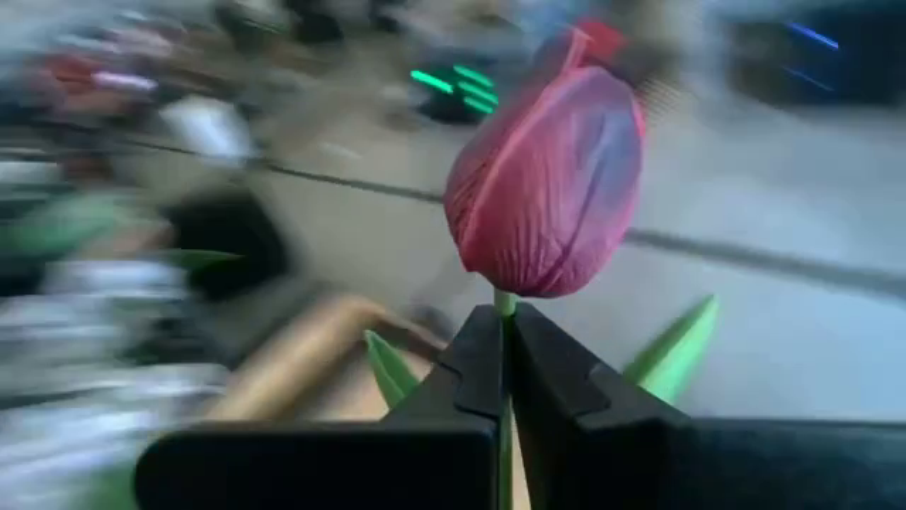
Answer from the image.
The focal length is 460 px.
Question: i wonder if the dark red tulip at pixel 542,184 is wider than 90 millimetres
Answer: no

